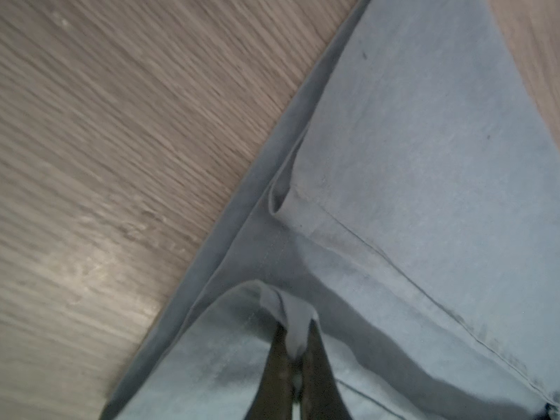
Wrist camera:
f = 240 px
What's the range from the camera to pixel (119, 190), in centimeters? 9.0
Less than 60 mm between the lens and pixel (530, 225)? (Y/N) N
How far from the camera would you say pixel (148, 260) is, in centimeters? 9.8
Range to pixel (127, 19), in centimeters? 7.8
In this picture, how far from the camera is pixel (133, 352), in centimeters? 10.6
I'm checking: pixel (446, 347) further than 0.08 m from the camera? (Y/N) Y
